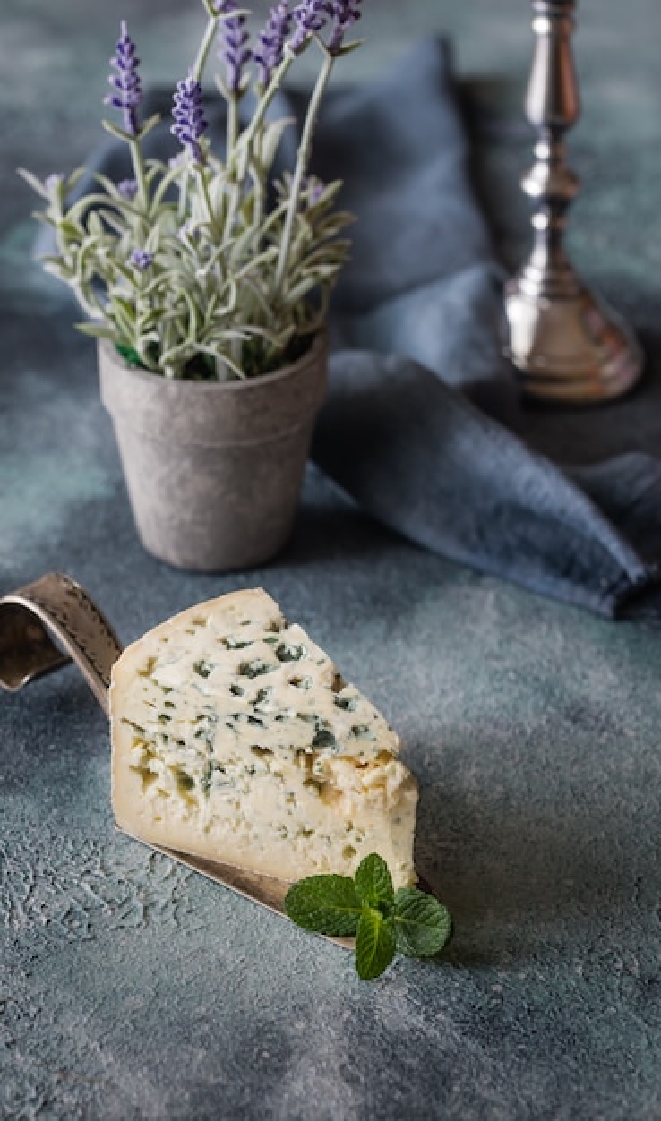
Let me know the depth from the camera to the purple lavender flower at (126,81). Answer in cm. 95.4 cm
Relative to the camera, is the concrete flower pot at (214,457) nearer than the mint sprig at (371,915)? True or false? False
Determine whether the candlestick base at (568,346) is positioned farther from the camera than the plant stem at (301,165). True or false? True
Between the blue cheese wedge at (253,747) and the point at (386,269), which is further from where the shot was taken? The point at (386,269)
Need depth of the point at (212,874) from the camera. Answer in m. 0.892 m
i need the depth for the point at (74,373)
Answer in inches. 47.0 in
